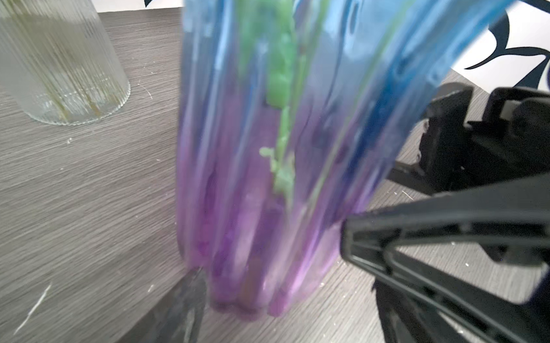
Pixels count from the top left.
> Between the surface at (402, 323) and the surface at (396, 283), what's the distance?
around 14 mm
> Can you see whether the surface at (528, 75) or the surface at (207, 335) is farther from the camera?
the surface at (528, 75)
> does the surface at (94, 45) exceed 81 mm in distance from the camera
Return a boolean.
true
